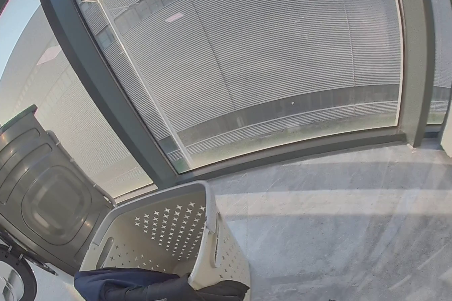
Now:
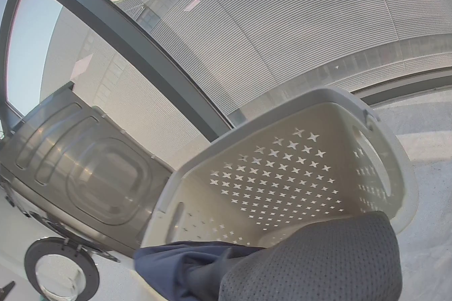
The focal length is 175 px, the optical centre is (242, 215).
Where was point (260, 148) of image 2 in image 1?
[168, 209]
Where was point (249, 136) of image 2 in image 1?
[160, 201]
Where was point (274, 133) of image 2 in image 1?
[176, 202]
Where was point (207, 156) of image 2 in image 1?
[133, 207]
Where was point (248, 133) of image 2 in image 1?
[160, 198]
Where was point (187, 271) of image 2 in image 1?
[107, 291]
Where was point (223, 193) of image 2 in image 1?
[144, 232]
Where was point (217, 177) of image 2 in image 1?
[139, 221]
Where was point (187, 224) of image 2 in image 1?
[114, 254]
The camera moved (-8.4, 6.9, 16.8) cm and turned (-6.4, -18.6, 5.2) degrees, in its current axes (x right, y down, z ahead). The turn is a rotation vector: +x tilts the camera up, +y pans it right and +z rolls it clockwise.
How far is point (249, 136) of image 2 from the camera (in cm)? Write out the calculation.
Same point in image 1: (160, 201)
Lens distortion: too large to triangulate
Depth by eye: about 30.2 cm
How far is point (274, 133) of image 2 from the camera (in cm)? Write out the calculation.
Same point in image 1: (176, 202)
Lens distortion: too large to triangulate
Depth by eye: about 28.7 cm
